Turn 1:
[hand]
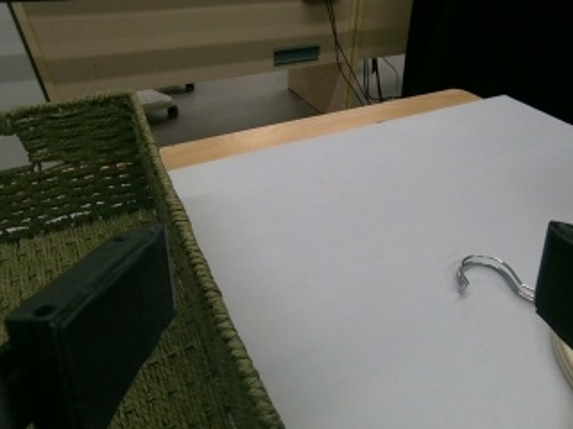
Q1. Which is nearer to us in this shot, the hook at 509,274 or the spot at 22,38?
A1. The hook at 509,274.

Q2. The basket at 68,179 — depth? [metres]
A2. Approx. 0.358 m.

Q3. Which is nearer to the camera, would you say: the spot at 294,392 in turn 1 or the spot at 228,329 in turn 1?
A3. The spot at 228,329 in turn 1.

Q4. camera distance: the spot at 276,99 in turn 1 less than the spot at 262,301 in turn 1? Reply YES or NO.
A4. NO.

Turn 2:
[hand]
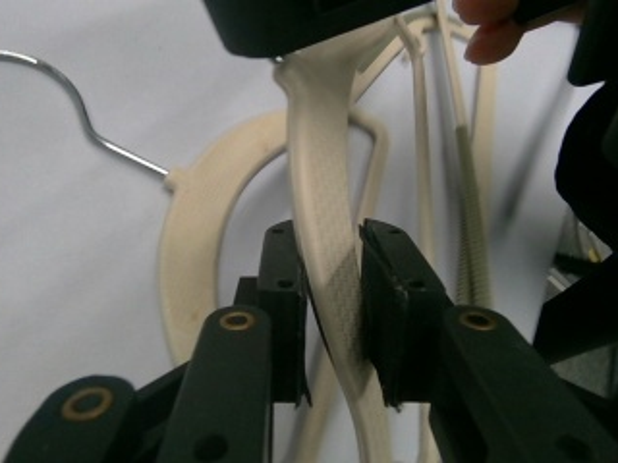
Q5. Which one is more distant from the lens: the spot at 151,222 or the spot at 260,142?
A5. The spot at 260,142.

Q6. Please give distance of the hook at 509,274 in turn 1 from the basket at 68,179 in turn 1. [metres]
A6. Approx. 0.404 m.

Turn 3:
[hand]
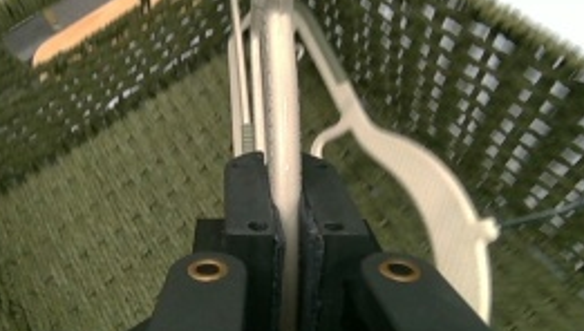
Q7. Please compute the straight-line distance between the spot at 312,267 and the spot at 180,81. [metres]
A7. Approx. 0.285 m.

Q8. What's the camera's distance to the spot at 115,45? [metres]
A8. Approx. 0.302 m.

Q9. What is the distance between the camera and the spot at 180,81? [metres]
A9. Approx. 0.344 m.

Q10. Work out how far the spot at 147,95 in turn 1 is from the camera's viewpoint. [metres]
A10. Approx. 1.842 m.

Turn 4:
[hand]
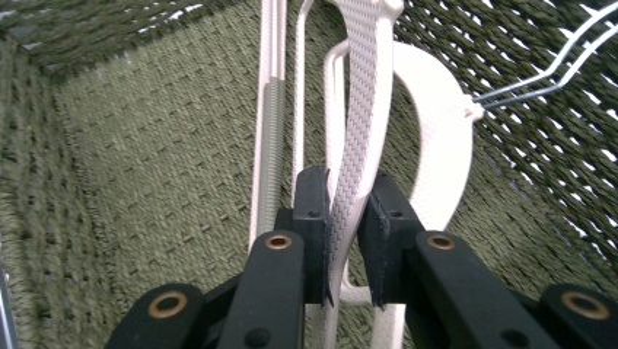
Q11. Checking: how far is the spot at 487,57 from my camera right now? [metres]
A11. Approx. 0.180 m.

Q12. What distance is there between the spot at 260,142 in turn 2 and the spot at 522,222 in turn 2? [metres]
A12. Approx. 0.141 m.

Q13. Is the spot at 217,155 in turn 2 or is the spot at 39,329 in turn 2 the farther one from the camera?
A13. The spot at 217,155 in turn 2.

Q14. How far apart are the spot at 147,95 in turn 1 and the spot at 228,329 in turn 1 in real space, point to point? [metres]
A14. Approx. 1.891 m.

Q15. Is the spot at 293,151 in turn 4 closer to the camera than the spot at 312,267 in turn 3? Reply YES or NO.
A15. NO.

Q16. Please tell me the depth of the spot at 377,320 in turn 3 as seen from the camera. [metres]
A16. Approx. 0.068 m.

